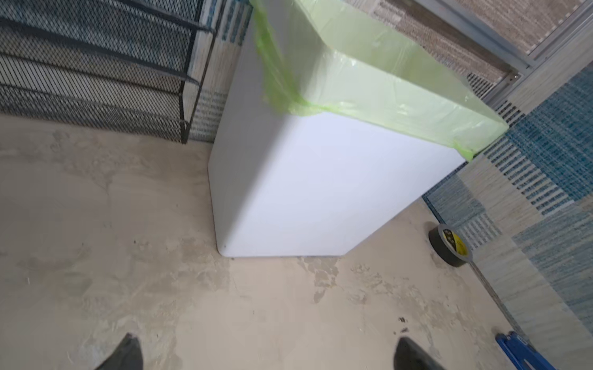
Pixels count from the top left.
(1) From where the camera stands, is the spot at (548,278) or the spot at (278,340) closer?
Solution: The spot at (278,340)
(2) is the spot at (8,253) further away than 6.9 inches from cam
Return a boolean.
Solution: True
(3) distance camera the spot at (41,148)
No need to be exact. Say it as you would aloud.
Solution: Fourteen inches
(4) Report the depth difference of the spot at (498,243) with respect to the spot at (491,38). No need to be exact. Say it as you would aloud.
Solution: Six inches
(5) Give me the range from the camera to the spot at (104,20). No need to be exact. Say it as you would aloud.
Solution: Fifteen inches
